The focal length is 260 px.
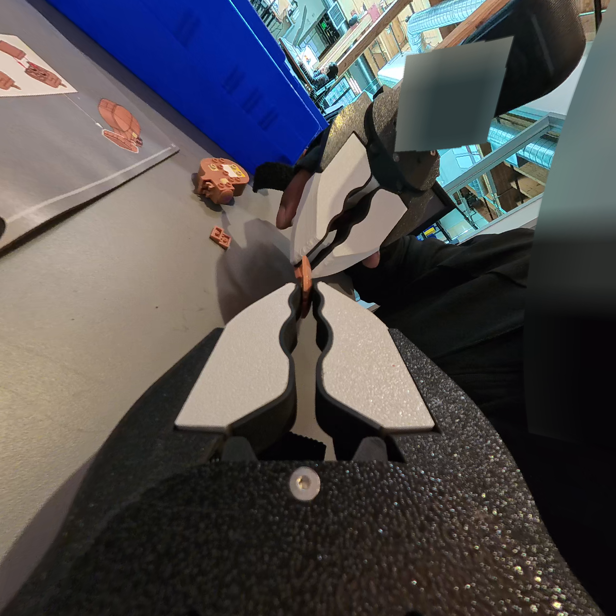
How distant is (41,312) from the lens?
10.4 centimetres

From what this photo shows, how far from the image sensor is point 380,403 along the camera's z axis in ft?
0.224

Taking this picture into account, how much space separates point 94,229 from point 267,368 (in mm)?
132

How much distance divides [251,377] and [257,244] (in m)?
0.212

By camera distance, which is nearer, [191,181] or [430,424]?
[430,424]

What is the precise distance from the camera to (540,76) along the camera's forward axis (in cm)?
12.6

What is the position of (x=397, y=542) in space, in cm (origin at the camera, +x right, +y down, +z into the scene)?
(1.4, 3.8, 4.2)

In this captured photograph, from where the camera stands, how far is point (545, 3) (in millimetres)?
111

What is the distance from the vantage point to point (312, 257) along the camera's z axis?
323 millimetres

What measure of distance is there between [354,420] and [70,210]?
0.169 meters

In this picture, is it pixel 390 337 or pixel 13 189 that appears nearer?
pixel 390 337

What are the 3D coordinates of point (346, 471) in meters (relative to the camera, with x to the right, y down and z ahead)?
(0.008, 0.032, 0.051)

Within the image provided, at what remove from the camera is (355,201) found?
203 millimetres

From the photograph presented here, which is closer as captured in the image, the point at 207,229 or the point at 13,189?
the point at 13,189

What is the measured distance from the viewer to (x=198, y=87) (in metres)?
0.251

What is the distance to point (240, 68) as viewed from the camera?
0.243 m

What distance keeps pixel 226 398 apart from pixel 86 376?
0.078 m

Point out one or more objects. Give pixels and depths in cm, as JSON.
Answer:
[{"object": "instruction booklet", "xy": [66, 160], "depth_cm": 14.1}]
